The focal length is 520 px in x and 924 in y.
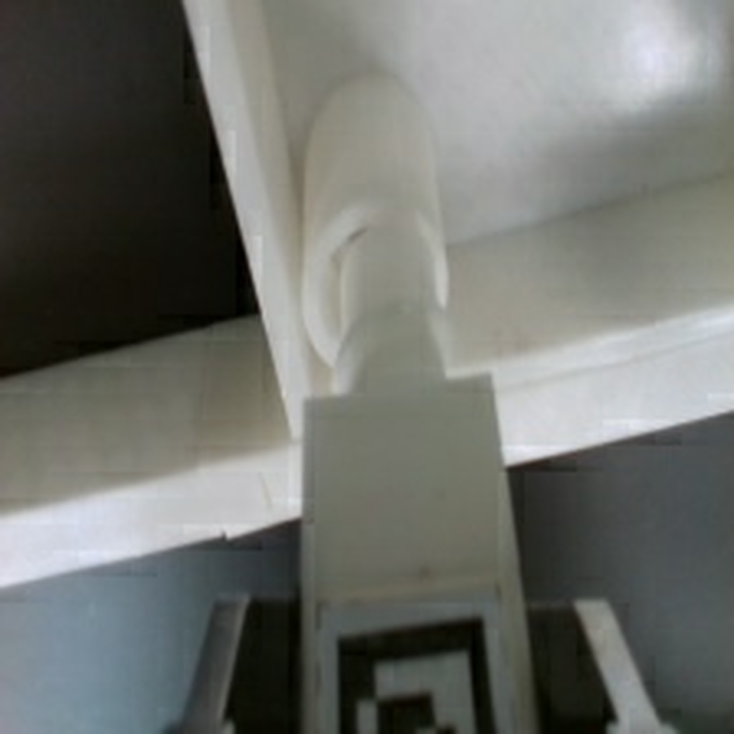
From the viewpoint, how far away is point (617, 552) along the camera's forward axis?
0.796 feet

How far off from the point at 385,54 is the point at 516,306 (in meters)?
0.05

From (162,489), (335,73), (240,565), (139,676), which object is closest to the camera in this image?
(335,73)

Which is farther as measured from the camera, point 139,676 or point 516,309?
point 139,676

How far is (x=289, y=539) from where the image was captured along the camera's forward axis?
219 millimetres

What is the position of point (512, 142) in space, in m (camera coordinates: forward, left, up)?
(0.134, -0.036, 0.032)

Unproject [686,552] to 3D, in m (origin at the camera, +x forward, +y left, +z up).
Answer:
(0.248, -0.150, -0.051)

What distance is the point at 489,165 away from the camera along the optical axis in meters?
0.14

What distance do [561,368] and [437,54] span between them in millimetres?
56

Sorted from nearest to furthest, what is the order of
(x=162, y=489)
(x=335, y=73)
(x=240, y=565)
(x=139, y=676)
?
(x=335, y=73) < (x=162, y=489) < (x=240, y=565) < (x=139, y=676)

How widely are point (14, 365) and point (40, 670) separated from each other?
13.5cm

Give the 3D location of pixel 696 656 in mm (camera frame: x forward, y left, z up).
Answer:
(306, -192, -98)

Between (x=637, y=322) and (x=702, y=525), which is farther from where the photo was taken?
(x=702, y=525)

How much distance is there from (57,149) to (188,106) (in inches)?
1.36

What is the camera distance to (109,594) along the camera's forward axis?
0.23 m

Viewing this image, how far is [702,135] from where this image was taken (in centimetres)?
13.8

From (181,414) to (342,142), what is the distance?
80mm

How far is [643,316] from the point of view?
131 millimetres

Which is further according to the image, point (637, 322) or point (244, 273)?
point (244, 273)

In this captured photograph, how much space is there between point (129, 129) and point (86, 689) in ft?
0.68

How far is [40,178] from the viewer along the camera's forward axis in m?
0.13

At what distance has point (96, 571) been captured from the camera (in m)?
0.22

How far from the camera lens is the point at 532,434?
0.15 m
